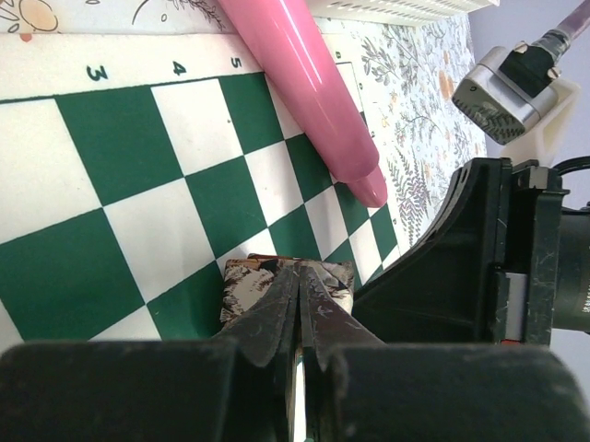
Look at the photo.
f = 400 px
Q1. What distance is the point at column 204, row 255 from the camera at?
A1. about 16.5 centimetres

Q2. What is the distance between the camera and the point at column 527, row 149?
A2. about 18.7 centimetres

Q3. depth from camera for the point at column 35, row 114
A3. about 12.0 centimetres

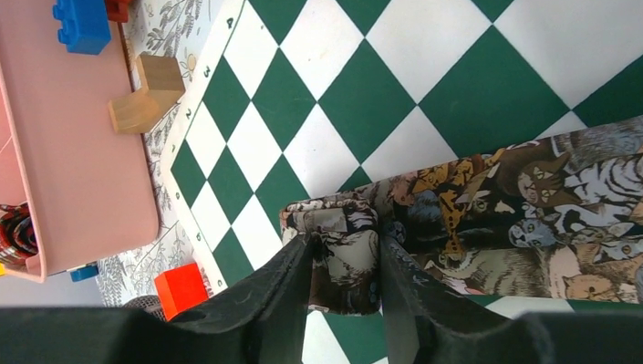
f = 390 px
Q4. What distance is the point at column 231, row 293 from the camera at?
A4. about 9.0 centimetres

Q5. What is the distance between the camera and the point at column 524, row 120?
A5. about 11.9 centimetres

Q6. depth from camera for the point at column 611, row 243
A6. about 10.1 centimetres

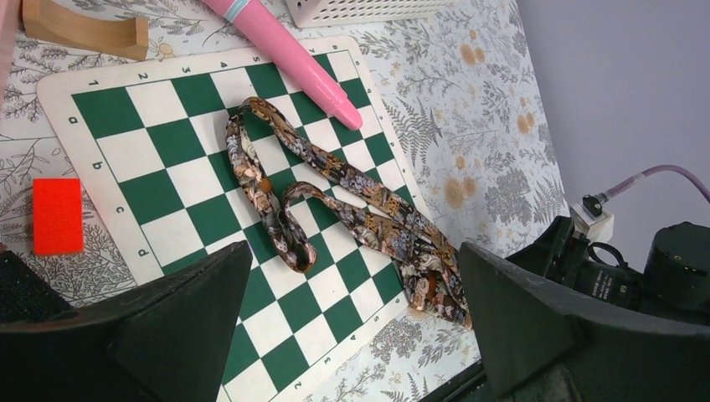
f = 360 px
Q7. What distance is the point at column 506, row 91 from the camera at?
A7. about 68.2 centimetres

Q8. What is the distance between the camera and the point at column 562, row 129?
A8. about 77.1 centimetres

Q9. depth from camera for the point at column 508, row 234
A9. about 60.1 centimetres

